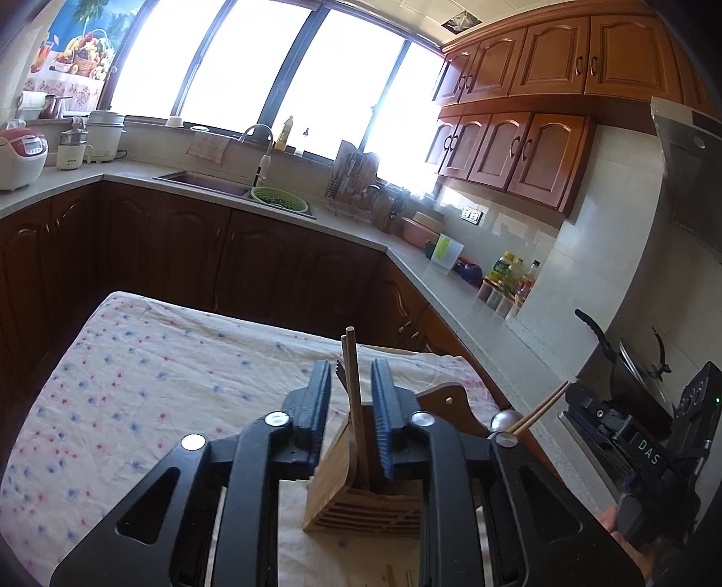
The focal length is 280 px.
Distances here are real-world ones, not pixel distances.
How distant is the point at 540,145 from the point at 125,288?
201.6 cm

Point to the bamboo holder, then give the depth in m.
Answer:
[361, 492], 0.162 m

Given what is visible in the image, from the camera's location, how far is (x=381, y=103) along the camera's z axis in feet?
5.16

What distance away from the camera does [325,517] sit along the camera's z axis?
0.18m

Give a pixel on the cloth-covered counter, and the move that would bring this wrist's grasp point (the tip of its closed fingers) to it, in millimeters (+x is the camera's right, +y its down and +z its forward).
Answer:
[136,384], offset (-266, 76, 133)

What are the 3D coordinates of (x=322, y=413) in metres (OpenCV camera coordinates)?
(-0.008, 0.039, 0.087)

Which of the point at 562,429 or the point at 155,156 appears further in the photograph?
the point at 155,156

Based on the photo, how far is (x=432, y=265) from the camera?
51.94 inches

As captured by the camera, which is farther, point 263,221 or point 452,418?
point 263,221

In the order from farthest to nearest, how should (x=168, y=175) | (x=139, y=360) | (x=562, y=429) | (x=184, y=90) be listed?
(x=184, y=90) > (x=168, y=175) > (x=562, y=429) > (x=139, y=360)

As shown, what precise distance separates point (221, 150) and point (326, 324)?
3.882 ft

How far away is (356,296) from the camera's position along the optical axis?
54.02 inches

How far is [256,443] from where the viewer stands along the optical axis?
0.07m

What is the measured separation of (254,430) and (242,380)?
0.32 meters

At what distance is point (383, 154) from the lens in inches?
69.37

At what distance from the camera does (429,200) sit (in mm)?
1824

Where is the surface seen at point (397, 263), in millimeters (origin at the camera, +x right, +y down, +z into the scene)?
(210, -136, 1151)

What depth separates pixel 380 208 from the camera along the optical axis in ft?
5.23

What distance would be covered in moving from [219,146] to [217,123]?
298 millimetres
